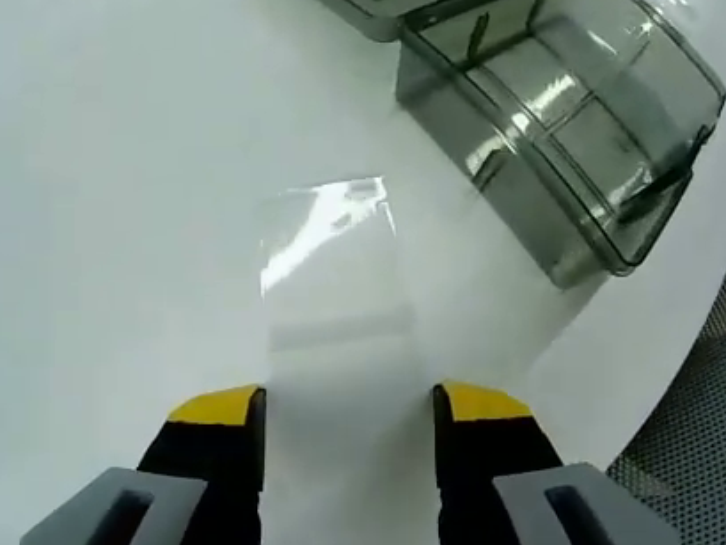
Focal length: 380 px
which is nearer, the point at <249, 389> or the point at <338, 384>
The point at <249, 389>
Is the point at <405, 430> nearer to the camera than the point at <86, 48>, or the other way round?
The point at <405, 430>
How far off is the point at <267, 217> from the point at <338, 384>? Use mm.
67 mm
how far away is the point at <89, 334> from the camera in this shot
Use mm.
126 mm
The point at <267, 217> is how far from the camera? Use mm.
139 mm
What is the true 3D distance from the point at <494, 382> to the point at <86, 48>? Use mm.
288 mm
